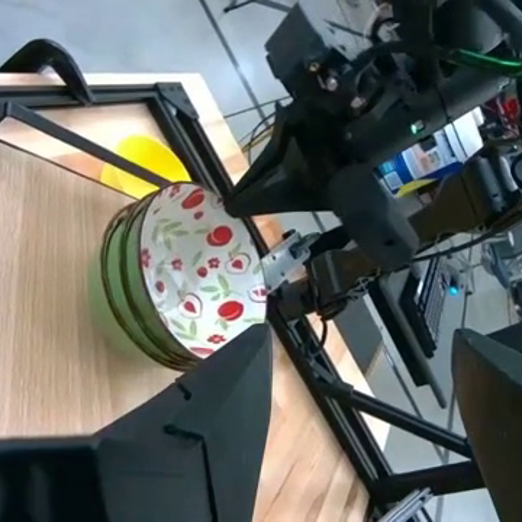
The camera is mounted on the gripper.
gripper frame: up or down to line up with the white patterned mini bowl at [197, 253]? down
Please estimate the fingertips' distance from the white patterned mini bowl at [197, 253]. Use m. 0.254
